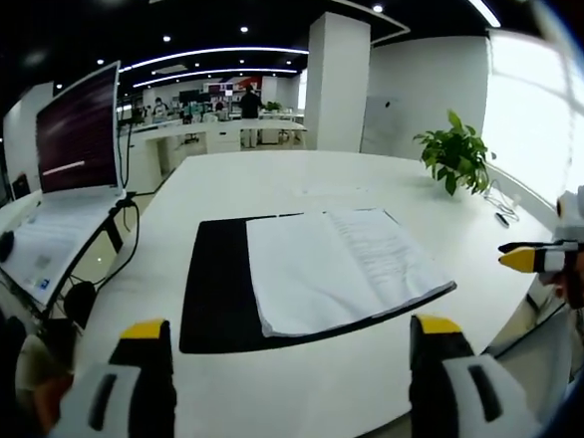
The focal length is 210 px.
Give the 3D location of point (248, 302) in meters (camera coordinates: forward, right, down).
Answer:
(0.288, -0.064, 0.122)

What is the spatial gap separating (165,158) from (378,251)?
129.67 inches

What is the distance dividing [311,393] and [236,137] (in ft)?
7.834

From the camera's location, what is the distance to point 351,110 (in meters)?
2.657

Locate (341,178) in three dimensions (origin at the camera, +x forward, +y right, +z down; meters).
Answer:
(0.780, 0.189, -0.155)

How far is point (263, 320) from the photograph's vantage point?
260mm

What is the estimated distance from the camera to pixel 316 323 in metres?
0.258

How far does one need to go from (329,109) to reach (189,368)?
2998mm

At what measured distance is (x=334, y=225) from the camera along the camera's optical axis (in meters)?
0.463

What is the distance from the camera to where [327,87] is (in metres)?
2.398

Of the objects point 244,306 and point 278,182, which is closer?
point 244,306

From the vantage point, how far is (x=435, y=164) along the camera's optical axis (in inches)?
28.70

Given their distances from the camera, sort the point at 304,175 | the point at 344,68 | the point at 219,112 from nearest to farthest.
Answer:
the point at 304,175
the point at 344,68
the point at 219,112

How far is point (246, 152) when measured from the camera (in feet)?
3.457

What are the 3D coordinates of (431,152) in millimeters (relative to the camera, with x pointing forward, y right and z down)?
(762, 626, -304)

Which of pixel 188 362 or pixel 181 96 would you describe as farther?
pixel 181 96

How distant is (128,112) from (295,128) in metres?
5.028

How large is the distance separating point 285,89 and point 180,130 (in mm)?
4981

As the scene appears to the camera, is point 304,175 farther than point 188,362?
Yes

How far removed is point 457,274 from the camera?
34.2 centimetres

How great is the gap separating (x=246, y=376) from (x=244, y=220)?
1.142ft

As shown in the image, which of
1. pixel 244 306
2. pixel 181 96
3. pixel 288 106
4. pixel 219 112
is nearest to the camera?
pixel 244 306

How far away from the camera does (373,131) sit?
3.318 metres
